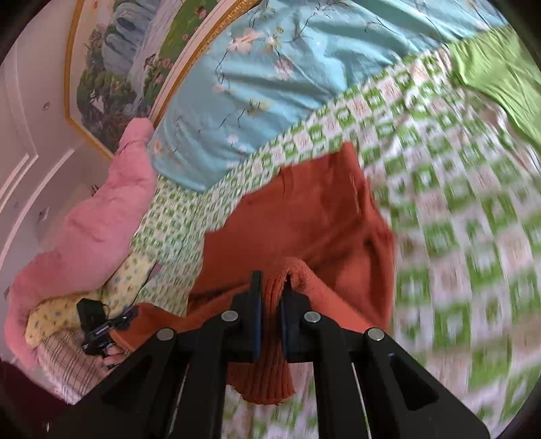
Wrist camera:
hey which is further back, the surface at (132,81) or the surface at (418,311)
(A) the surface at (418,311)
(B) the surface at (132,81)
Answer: B
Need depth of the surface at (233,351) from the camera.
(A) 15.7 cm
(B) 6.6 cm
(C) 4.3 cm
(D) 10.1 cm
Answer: B
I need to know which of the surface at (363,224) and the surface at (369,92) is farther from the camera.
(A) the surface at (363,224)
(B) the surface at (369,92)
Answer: B
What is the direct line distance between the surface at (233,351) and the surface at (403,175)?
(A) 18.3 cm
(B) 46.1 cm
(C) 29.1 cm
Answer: C
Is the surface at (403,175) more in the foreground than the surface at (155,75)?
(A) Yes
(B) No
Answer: A
